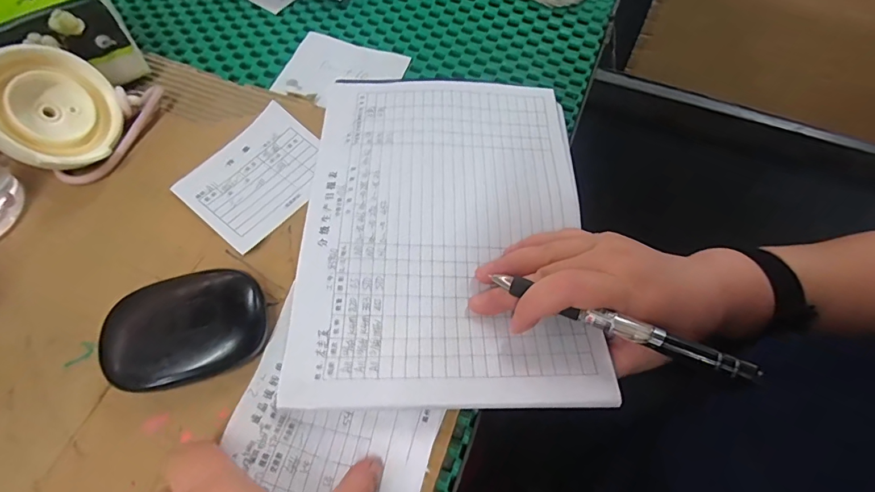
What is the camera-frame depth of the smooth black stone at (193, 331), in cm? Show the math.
Edge pixels: (98, 350), (267, 308)
Physical size across the view ~ 10.3 cm
Size in pixels = sqrt((267 - 98)**2 + (350 - 308)**2) = 174 px
Focal length ~ 440 px
Distance = focal length * physical size / size in pixels = 440 * 10.3 / 174 = 26.0 cm
